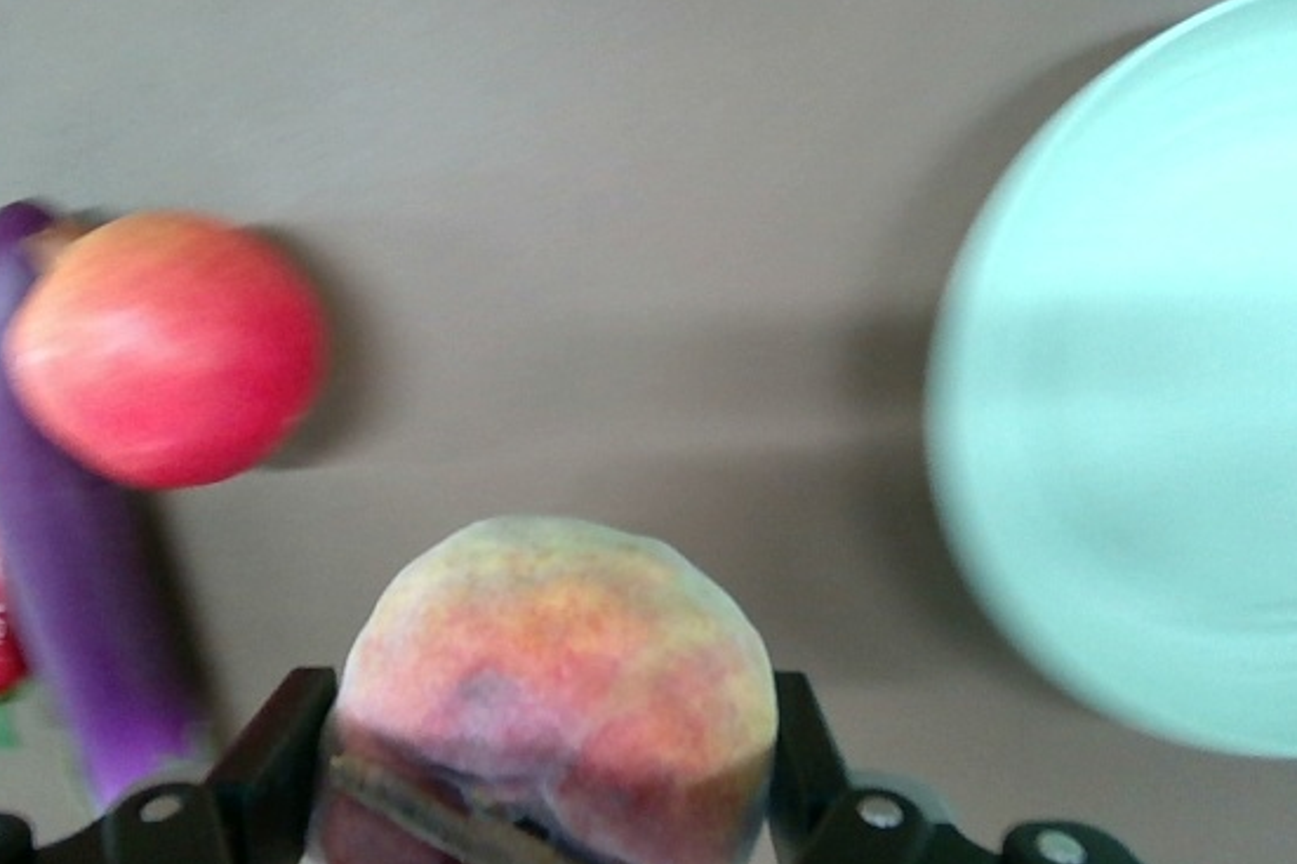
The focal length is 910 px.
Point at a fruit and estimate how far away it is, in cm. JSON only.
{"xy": [168, 344], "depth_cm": 23.1}
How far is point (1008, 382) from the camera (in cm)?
27.4
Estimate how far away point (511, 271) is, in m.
0.29
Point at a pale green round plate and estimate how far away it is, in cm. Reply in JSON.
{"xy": [1145, 363], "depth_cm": 27.6}
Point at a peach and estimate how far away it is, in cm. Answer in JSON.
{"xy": [549, 669], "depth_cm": 12.6}
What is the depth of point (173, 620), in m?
0.32
